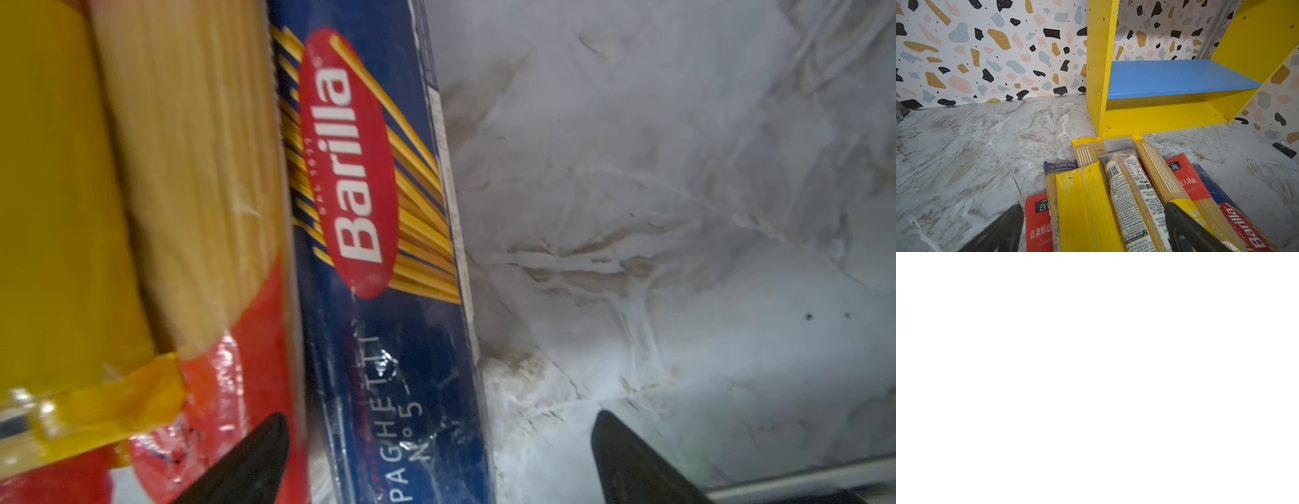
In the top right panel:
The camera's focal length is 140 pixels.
**Which way and how far, horizontally and vertically, to line the fingers up with the dark blue Barilla box @ (1242, 219)?
a) 27.8 cm left, 16.3 cm up
b) 27.8 cm right, 16.3 cm up
c) 27.8 cm left, 16.3 cm down
d) 27.8 cm right, 16.3 cm down**
d

**Could you tell me how far to the left or right the yellow box @ (1083, 201) is from the fingers?**
1.7 cm left

**How far into the scene is the yellow box @ (1083, 201), counting from the camera?
a) 43.7 cm
b) 22.9 cm
c) 12.1 cm
d) 83.1 cm**
b

